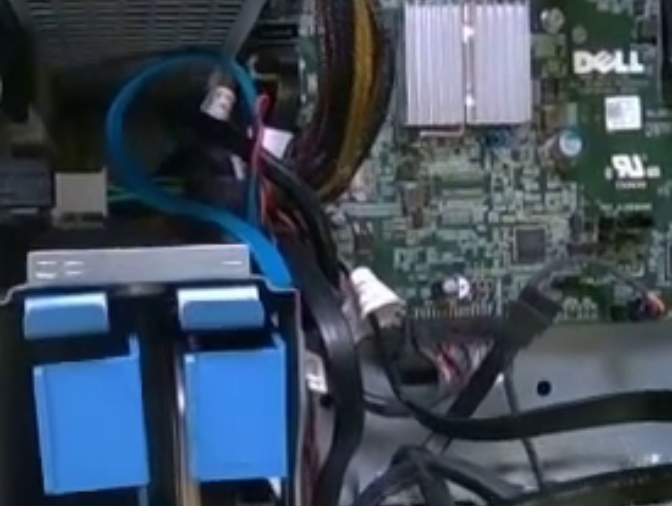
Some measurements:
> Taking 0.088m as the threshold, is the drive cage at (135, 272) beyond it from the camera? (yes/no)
yes
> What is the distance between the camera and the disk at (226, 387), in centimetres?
~19.1cm
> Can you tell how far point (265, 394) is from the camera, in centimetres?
~19.3cm
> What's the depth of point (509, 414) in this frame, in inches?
~13.9in
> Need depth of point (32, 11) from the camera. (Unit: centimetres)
~19.5cm
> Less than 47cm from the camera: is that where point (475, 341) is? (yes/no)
yes
